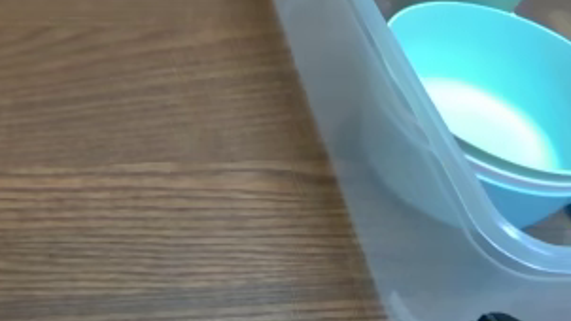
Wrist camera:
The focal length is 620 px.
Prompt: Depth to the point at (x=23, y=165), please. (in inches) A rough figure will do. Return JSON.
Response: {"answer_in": 11}

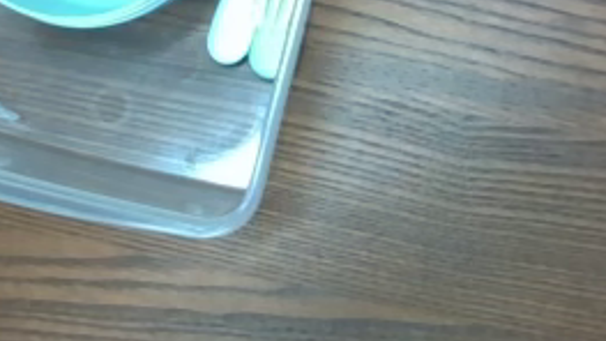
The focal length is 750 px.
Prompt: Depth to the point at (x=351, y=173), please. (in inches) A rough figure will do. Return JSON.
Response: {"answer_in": 13}

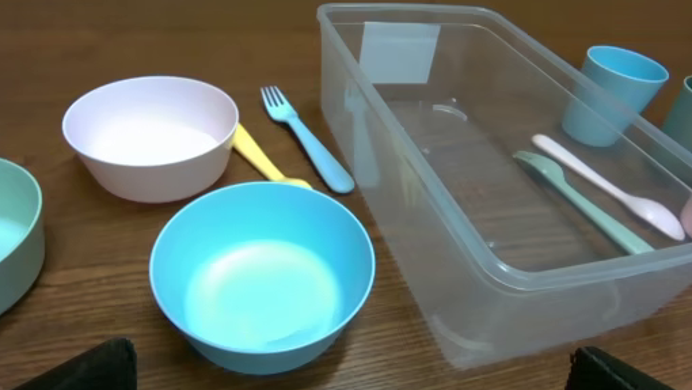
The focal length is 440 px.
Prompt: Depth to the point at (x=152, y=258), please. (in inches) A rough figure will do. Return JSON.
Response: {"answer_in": 9}

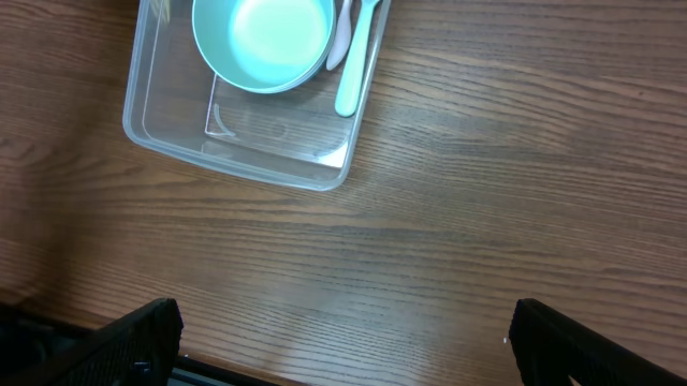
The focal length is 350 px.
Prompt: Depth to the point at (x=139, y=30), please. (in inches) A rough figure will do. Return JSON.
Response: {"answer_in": 11}

